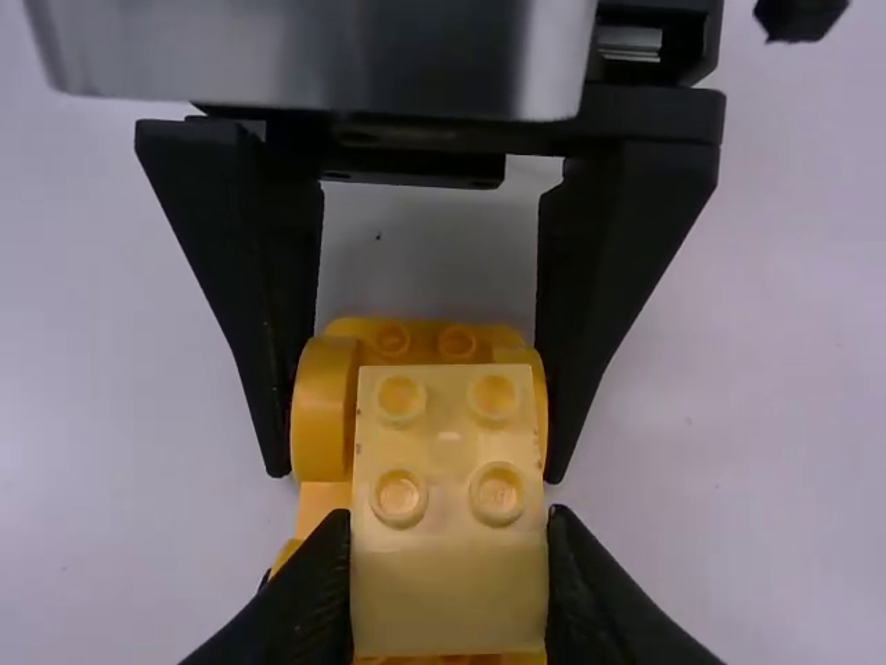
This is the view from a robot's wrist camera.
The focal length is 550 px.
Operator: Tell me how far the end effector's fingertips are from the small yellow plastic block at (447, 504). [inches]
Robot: 0.3 in
